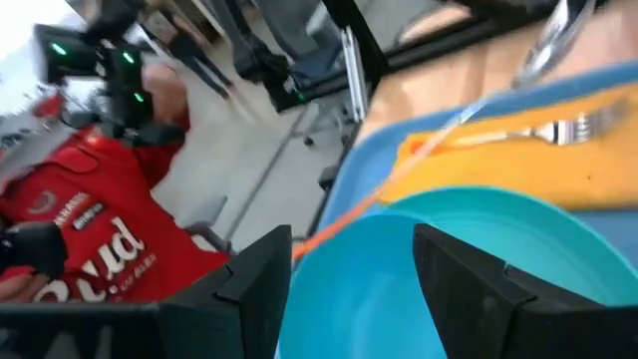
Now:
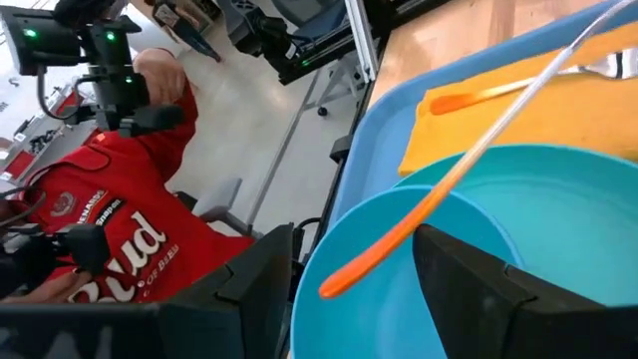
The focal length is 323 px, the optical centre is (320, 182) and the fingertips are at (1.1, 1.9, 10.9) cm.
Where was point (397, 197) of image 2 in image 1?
[381, 220]
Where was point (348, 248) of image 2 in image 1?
[335, 260]
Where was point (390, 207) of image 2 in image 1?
[375, 228]
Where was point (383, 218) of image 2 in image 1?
[368, 237]
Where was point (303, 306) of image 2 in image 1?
[291, 308]
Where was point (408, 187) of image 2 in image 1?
[391, 213]
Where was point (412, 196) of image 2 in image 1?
[393, 221]
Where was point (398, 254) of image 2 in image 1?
[376, 269]
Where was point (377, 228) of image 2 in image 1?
[360, 244]
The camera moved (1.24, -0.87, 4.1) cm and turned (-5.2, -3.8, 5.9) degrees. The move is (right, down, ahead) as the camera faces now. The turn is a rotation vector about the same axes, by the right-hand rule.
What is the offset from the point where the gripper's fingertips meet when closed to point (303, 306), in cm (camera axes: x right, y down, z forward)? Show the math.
Match in image 1: (291, 308)
Lens distortion: small
With the camera's turn undone = (291, 308) rotated by (5.2, 3.8, -5.9) degrees = (324, 276)
Shift in y = 276 - 306 = -30 px
Pixels from centre = 276 - 182 = 94 px
Depth = (focal length * move down - pixels from centre * move ahead) / shift = (323 * (-0.87) - 94 * 4.1) / (-30) = (-281.01 - 385.4) / (-30) = -666.41 / (-30) = 22.2 cm
Right of the camera = (x - centre x) * depth / focal length = (303 - 320) * 22.2 / 323 = -1.2 cm
Down from the camera = (y - centre y) * depth / focal length = (306 - 182) * 22.2 / 323 = 8.5 cm
From the fingertips = (right, down, depth) - fingertips = (-1.2, 8.5, 22.2) - (1.1, 1.9, 10.9) = (-2.3, 6.6, 11.3) cm
Is that point where the fingertips would close? no
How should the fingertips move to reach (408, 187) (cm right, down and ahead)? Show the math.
Match in image 1: (391, 213)
Lens distortion: small, but the point shifts too little to triangulate reliably
Depth by eye: about 21.2 cm
Right of the camera = (x - centre x) * depth / focal length = (408 - 320) * 21.2 / 323 = 5.8 cm
Down from the camera = (y - centre y) * depth / focal length = (187 - 182) * 21.2 / 323 = 0.3 cm
From the fingertips = (right, down, depth) - fingertips = (5.8, 0.3, 21.2) - (1.1, 1.9, 10.9) = (4.7, -1.6, 10.3) cm
Is that point where the fingertips would close? no
